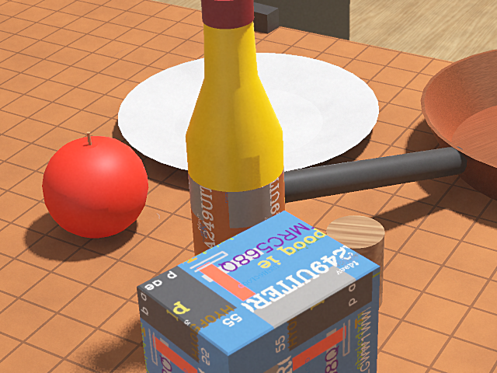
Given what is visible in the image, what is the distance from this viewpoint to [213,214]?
0.661m

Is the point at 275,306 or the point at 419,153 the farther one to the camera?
the point at 419,153

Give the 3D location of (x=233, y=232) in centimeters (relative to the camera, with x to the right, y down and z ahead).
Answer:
(-0.9, 2.8, 66.3)

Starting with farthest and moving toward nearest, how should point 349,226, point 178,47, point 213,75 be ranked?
point 178,47 > point 349,226 > point 213,75

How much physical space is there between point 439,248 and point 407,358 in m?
0.126

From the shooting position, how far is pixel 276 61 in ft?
3.388

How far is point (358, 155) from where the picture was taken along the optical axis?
906 millimetres

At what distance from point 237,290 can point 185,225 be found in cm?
33.8

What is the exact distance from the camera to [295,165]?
0.863 m

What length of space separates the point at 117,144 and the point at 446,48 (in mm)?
1996

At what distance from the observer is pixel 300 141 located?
922 millimetres

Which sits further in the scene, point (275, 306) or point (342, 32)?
point (342, 32)

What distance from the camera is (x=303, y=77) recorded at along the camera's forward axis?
1.011 metres

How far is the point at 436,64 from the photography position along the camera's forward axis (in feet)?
3.439

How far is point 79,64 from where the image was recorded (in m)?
1.080

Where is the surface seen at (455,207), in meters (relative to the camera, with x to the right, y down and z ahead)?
(0.160, 0.016, 0.834)

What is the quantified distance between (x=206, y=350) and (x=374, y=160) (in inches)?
13.62
